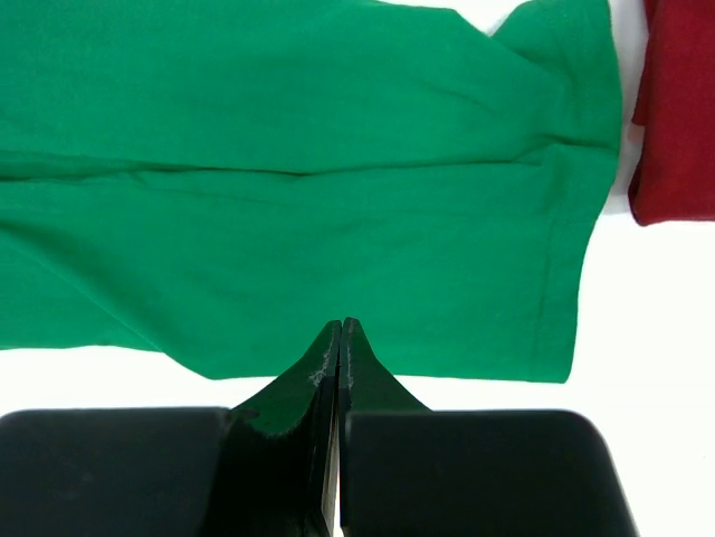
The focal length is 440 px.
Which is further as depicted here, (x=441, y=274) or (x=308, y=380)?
(x=441, y=274)

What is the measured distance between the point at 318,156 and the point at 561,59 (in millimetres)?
123

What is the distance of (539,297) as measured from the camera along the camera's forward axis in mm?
250

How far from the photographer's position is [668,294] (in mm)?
254

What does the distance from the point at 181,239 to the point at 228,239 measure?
0.026 meters

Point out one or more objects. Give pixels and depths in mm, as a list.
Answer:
- green shirt (280, 168): 231 mm
- red shirt (682, 112): 187 mm

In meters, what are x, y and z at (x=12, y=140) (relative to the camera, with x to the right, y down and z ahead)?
(-0.181, -0.068, 0.227)

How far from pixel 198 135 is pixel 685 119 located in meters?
0.226

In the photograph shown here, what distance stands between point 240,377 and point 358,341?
16.5 cm

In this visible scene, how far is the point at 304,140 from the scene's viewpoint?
0.225m

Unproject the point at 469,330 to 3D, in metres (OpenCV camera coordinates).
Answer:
(0.065, 0.034, 0.259)

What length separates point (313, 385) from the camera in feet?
0.295

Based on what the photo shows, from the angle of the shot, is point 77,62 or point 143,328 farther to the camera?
point 143,328

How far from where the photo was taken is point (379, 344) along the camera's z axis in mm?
263

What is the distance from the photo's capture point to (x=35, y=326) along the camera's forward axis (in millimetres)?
258

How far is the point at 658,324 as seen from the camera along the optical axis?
0.261 m

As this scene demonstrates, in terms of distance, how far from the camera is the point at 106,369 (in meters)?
0.277

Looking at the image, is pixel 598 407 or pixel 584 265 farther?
pixel 598 407
